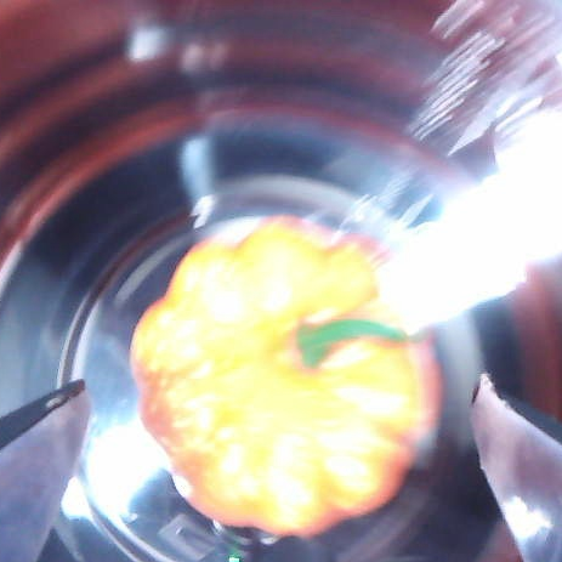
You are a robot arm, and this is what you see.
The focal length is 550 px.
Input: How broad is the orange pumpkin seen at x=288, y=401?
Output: Somewhere near 6.3 centimeters.
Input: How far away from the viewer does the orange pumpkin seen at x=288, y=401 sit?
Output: The orange pumpkin seen at x=288, y=401 sits about 12.8 centimeters away.
